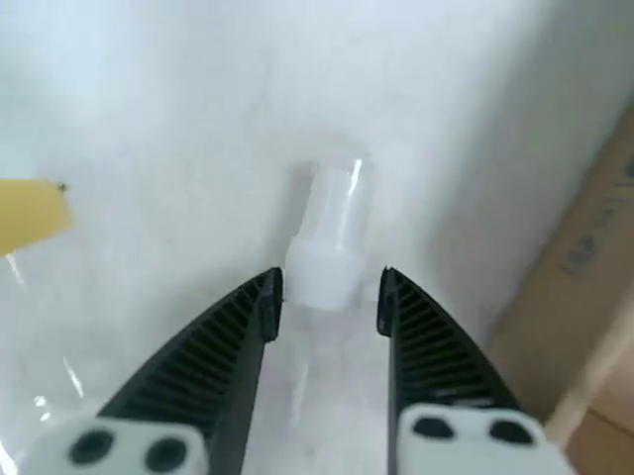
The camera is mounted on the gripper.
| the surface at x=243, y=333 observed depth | 4 inches |
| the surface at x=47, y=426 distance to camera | 7 inches |
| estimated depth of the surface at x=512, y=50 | 6 inches |
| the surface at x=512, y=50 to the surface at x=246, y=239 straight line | 4 inches |
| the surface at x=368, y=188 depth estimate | 6 inches |
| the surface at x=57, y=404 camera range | 7 inches |
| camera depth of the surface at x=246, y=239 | 6 inches |
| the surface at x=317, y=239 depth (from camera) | 6 inches |
